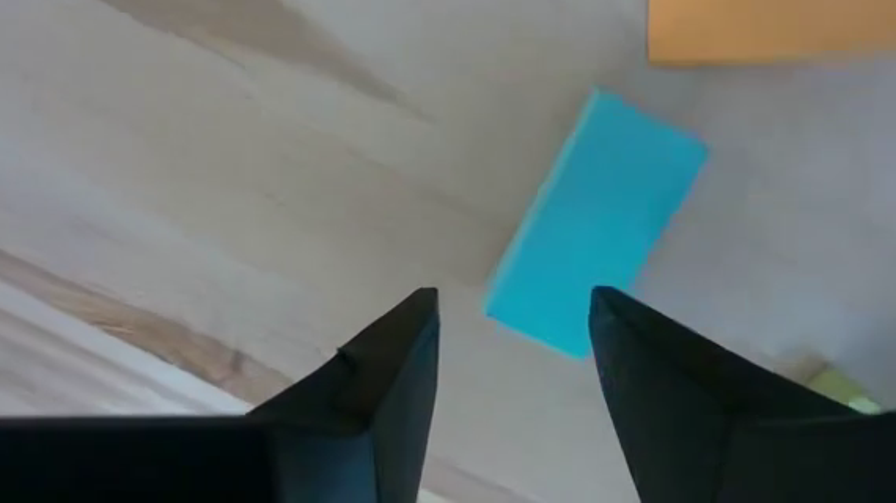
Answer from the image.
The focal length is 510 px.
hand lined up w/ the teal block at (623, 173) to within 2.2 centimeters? Nope.
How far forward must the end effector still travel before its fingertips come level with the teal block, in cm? Roughly 1.8 centimeters.
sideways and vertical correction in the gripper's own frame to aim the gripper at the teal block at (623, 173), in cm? 2.4 centimeters right, 2.6 centimeters up.
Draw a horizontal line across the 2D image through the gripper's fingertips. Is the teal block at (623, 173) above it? Yep.
